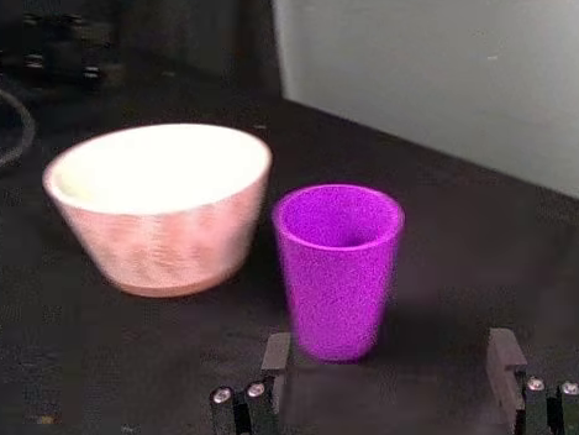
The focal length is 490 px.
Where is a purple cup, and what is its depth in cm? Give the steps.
Pixel: (337, 231)
Edge pixels: (338, 184), (338, 360)
Apparent size = 360 - 184 = 176 px
Real size ≈ 9.8 cm
Depth = focal length × real size / apparent size = 490 × 9.8 / 176 = 27.3 cm
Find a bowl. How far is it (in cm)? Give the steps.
Pixel: (156, 213)
Edge pixels: (59, 210), (259, 210)
Apparent size = 259 - 59 = 200 px
Real size ≈ 11.2 cm
Depth = focal length × real size / apparent size = 490 × 11.2 / 200 = 27.4 cm
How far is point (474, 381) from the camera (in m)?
0.266
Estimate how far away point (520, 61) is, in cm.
74.8
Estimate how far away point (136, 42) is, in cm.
93.5
